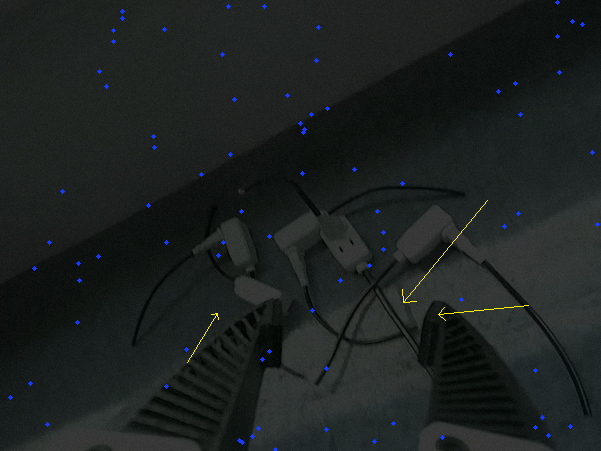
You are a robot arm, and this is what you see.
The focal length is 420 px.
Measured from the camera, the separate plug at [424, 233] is 35 centimetres away.
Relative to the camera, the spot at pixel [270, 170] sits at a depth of 47 centimetres.
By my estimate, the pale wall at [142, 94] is 40 centimetres from the camera.
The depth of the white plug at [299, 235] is 39 centimetres.
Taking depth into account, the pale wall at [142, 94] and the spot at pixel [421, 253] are 30 centimetres apart.
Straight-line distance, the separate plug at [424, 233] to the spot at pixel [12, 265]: 53 centimetres.
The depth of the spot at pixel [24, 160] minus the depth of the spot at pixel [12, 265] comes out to -13 centimetres.
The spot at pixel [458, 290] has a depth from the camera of 35 centimetres.
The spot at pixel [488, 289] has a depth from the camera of 34 centimetres.
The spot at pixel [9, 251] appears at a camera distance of 53 centimetres.
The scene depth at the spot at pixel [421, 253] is 35 centimetres.
